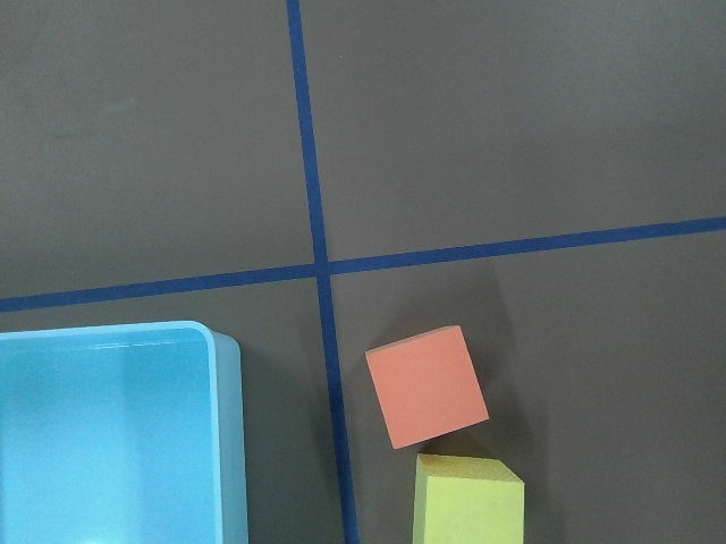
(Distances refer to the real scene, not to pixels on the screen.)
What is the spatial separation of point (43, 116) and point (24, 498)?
0.286 metres

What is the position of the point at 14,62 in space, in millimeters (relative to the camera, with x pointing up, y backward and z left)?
(166, -410, 274)

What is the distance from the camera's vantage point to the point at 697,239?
1.310 ft

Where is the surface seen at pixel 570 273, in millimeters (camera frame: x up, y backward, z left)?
(0, -397, -156)

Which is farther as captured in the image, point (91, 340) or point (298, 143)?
point (298, 143)

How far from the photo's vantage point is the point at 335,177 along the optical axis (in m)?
0.403

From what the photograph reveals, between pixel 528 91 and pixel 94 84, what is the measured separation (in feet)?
1.106

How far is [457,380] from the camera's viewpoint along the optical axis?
331 millimetres

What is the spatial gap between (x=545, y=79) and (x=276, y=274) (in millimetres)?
257

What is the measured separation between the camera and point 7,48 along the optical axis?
1.350 ft

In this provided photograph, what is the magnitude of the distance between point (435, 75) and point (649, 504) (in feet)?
1.176

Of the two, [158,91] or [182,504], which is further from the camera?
[158,91]

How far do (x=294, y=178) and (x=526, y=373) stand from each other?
0.748ft

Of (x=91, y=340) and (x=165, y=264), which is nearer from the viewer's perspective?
(x=91, y=340)

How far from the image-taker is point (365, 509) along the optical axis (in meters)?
0.381

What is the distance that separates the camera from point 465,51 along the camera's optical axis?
0.412 meters

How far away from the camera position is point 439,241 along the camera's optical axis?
39.9 cm

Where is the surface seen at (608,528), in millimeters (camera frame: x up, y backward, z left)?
(-185, -380, -178)

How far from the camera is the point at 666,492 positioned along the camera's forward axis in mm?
383

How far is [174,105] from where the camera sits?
407mm

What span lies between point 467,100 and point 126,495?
1.275 ft
